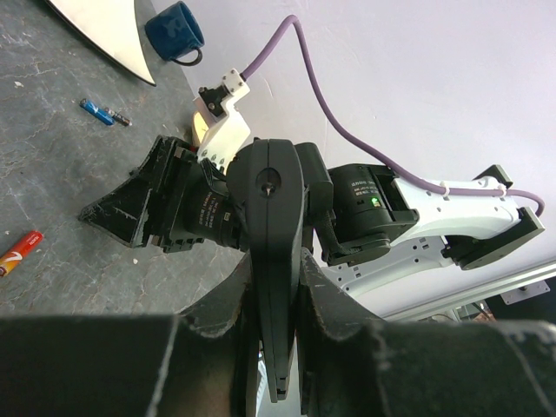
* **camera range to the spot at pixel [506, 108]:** 76.6 centimeters.
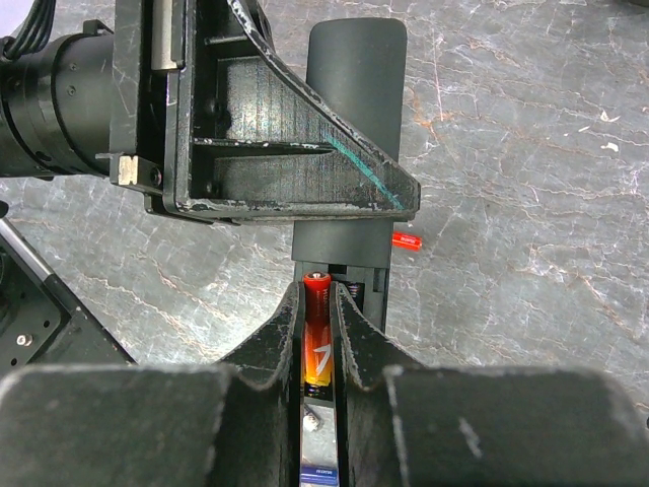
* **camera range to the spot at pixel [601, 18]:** 31.4 centimeters.
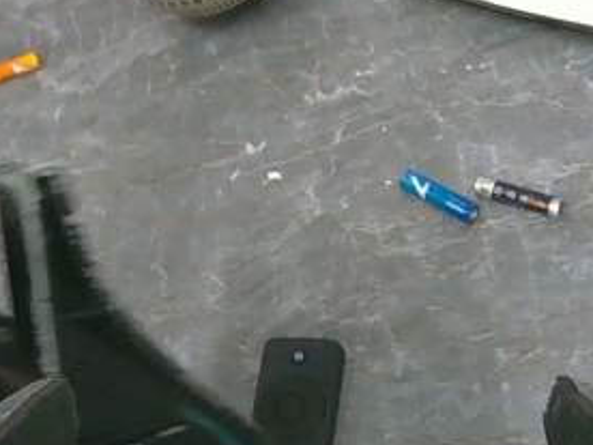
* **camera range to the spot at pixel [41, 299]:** 19.7 centimeters.
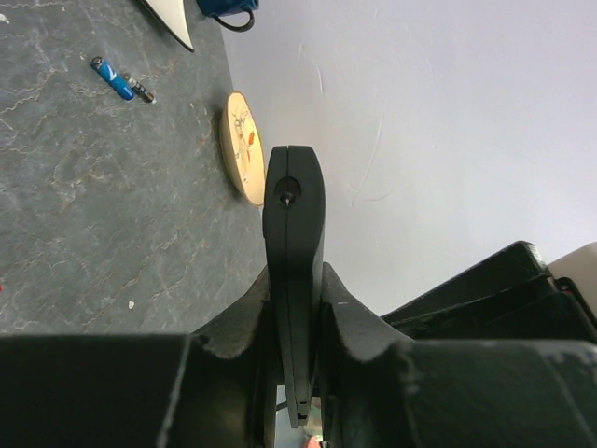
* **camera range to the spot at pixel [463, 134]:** 72.0 centimeters.
